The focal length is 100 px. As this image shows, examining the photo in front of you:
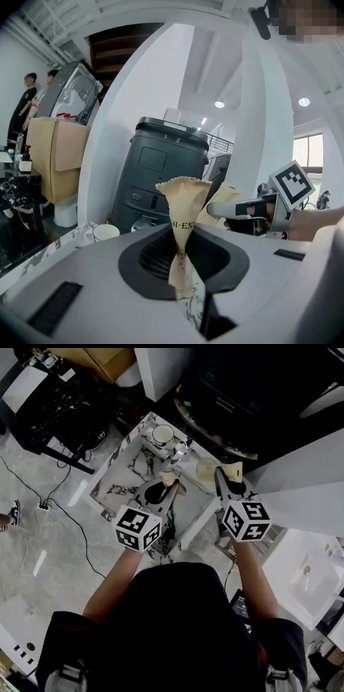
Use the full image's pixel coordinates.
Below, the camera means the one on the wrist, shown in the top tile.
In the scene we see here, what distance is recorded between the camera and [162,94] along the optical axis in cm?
129.8

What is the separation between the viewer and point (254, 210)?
0.134 m

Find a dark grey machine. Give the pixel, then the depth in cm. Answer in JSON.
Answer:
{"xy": [166, 168], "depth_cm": 60.0}

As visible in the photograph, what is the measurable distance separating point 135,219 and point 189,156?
1.740 feet

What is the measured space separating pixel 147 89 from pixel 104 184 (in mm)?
947

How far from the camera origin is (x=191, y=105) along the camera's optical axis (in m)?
4.797

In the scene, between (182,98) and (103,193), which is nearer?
(103,193)

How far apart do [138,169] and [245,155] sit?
0.571 m

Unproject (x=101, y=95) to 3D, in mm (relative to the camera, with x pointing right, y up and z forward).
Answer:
(-1469, 1562, 1586)

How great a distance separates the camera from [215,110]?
473.1cm

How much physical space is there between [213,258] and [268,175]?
39.1 centimetres

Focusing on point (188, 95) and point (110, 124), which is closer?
point (110, 124)

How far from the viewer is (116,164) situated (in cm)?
78.7

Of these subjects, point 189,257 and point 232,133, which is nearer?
point 189,257

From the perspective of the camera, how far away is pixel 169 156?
60.0 centimetres

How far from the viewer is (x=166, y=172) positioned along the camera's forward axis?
601mm

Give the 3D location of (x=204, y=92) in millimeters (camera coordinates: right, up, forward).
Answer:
(1631, 4161, 4324)

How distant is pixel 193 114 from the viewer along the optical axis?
508.5cm
